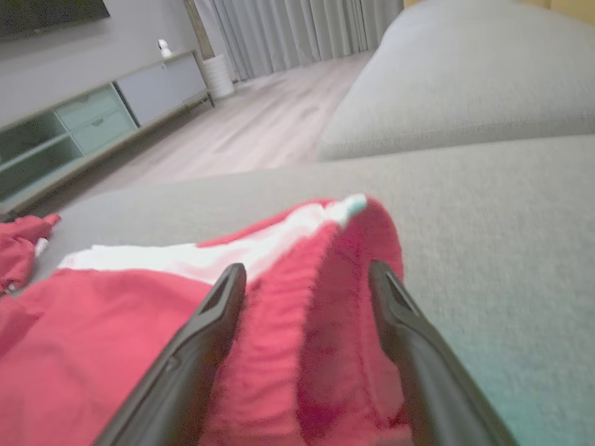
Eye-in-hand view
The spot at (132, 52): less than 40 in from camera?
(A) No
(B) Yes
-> A
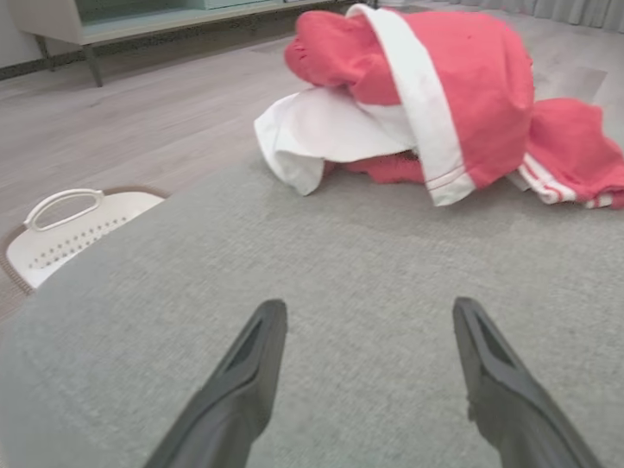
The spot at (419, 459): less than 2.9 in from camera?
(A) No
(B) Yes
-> A
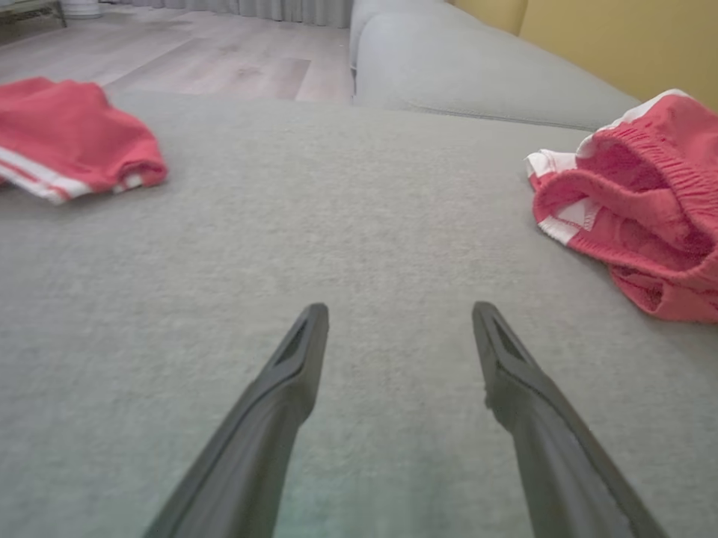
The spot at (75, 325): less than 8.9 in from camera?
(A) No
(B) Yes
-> B
